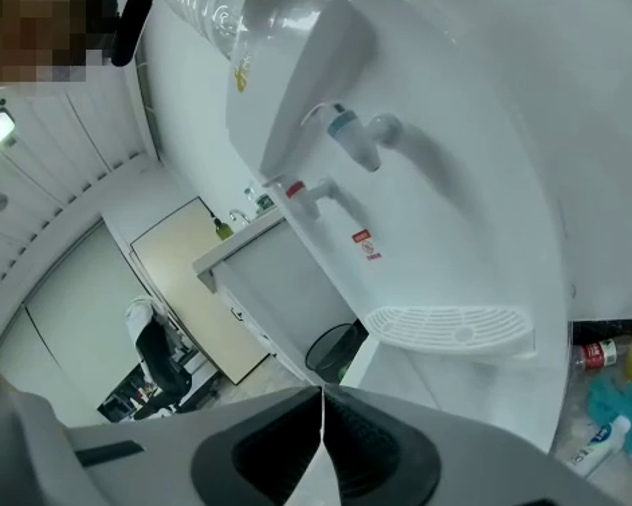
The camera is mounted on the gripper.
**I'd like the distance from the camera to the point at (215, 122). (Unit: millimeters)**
956 mm.

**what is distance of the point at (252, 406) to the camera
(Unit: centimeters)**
6.9 cm.

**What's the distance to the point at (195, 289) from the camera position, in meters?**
1.668 m.

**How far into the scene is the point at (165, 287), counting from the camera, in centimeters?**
159.4 cm.

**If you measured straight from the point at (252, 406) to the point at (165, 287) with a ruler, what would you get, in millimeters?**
2042 mm.

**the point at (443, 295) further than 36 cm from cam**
No.

